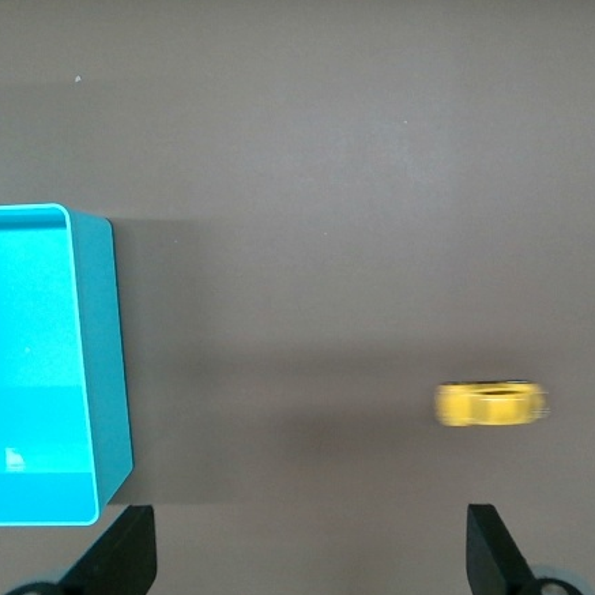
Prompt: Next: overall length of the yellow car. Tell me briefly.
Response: The span of the yellow car along its longest direction is 12.3cm.

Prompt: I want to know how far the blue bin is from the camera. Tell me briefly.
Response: From where the picture was taken, the blue bin is about 62.3cm away.

